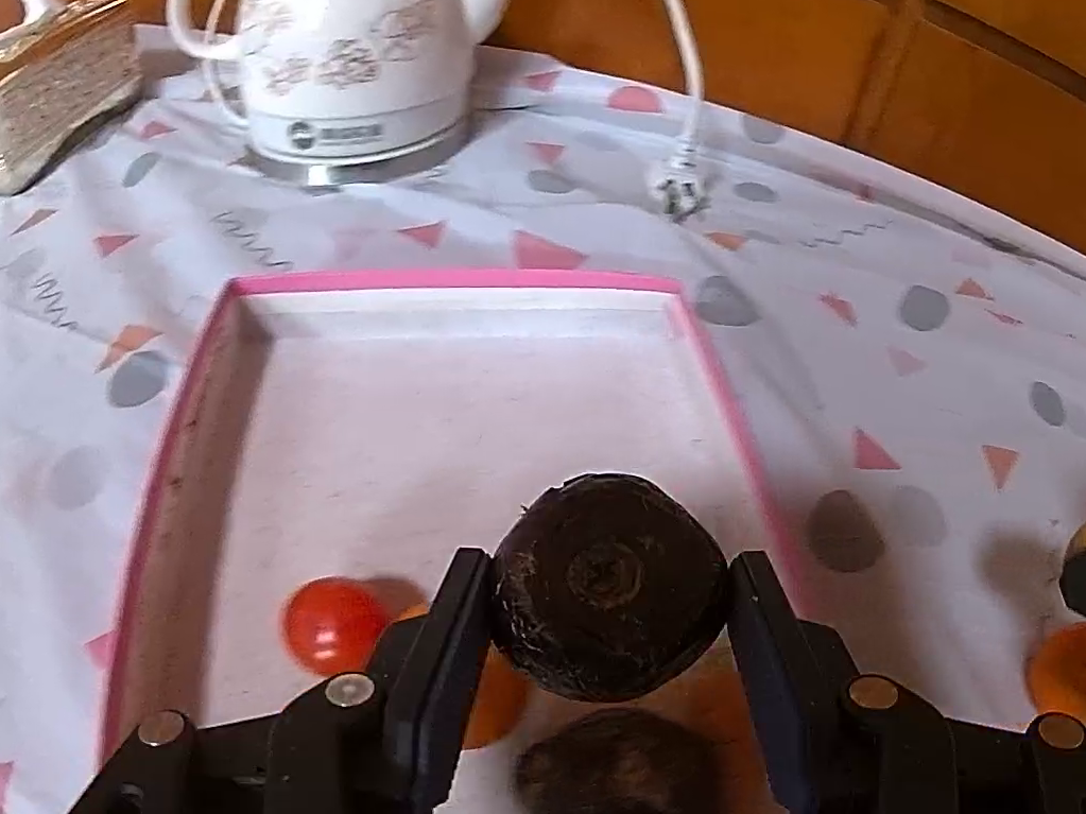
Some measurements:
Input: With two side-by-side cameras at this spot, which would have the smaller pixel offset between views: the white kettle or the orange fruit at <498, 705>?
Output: the white kettle
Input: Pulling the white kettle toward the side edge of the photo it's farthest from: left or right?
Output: right
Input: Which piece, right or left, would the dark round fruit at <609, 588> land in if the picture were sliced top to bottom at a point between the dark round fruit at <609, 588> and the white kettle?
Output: right
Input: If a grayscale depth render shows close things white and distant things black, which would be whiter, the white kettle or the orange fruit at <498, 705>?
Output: the orange fruit
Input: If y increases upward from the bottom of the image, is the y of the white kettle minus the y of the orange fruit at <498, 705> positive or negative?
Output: positive
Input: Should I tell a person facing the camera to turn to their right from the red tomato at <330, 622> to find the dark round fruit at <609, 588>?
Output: no
